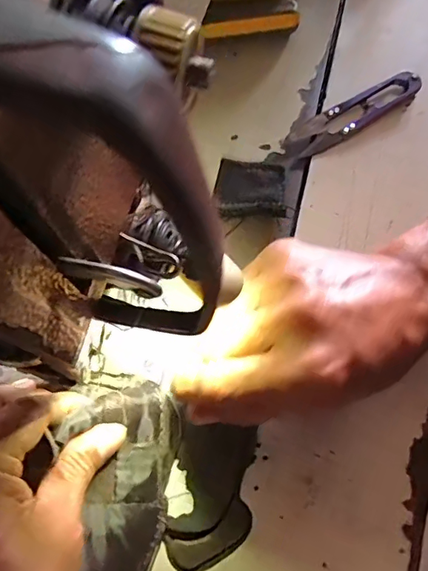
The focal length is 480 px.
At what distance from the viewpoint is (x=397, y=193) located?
0.298 meters

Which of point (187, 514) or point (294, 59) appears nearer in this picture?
point (187, 514)

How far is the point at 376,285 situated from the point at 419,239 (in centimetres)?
4.2

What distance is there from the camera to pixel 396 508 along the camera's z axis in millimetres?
243

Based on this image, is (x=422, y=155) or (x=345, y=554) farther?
(x=422, y=155)

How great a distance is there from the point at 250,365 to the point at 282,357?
0.014 m

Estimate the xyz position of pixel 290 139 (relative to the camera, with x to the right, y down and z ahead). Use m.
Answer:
(0.051, -0.096, 0.309)

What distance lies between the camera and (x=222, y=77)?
1.082 ft

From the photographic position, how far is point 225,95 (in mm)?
324

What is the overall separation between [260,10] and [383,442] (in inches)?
11.30

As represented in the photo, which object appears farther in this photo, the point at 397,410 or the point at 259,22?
the point at 259,22

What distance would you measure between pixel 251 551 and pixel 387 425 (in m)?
0.094

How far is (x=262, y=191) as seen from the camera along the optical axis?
0.298 meters

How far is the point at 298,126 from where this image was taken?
31.2 centimetres

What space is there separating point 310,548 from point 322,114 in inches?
9.96

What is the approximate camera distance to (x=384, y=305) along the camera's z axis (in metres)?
0.208

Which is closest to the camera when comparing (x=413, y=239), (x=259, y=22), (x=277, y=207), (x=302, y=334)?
(x=302, y=334)

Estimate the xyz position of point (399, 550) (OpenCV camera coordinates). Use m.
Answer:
(0.092, 0.131, 0.238)

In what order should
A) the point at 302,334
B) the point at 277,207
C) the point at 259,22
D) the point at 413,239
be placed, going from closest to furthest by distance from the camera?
1. the point at 302,334
2. the point at 413,239
3. the point at 277,207
4. the point at 259,22

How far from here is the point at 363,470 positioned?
9.80 inches

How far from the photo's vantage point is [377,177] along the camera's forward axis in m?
0.302

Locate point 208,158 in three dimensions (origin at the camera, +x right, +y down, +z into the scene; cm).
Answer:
(-0.3, -8.2, 30.5)

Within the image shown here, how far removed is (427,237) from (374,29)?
0.656 feet
